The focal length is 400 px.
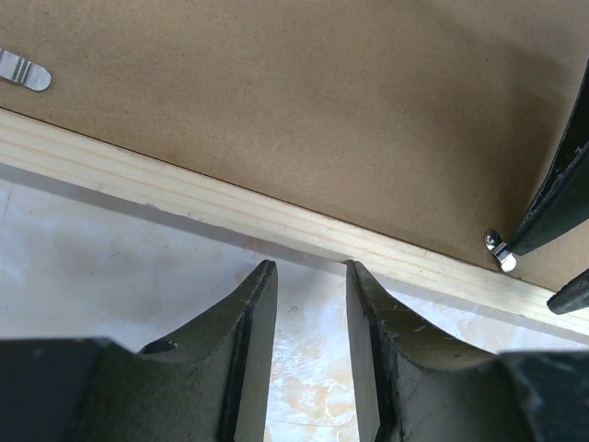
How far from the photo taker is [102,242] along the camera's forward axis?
5.69 inches

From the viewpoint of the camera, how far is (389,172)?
158 mm

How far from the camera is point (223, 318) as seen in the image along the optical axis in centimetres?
9.4

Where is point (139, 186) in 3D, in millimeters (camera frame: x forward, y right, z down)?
(128, -49, -11)

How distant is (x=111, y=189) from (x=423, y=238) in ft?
0.393

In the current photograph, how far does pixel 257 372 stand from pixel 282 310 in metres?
0.066

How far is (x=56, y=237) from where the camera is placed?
0.462 feet

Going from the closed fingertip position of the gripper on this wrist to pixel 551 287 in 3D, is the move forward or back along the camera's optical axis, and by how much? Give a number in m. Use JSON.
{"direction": "forward", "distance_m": 0.039}

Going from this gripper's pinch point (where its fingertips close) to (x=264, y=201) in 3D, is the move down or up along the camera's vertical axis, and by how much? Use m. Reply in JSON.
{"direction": "up", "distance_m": 0.026}

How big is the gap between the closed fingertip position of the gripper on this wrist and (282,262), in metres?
0.017

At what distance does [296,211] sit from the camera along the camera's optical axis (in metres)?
0.144

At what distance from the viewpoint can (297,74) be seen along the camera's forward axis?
143 mm

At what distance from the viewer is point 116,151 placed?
0.416 ft

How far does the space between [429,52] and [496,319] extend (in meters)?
0.130

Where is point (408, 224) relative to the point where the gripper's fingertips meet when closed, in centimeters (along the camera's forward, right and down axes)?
(1.4, 4.1, -1.8)

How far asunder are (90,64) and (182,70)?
0.092 ft

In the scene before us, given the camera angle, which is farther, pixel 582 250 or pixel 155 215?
pixel 582 250

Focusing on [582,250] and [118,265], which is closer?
[118,265]

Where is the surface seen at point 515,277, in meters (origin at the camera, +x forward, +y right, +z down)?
(0.181, 0.104, 0.027)

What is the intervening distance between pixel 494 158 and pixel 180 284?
0.459 feet

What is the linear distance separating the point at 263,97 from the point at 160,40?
3.8cm

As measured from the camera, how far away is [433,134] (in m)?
0.159

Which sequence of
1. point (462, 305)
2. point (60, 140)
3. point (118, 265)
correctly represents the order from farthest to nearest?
point (462, 305)
point (118, 265)
point (60, 140)

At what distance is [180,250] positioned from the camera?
0.151m

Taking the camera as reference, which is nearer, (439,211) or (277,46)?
(277,46)

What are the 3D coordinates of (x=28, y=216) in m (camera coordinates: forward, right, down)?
(0.138, -0.090, -0.001)

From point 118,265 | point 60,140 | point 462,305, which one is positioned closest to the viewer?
point 60,140
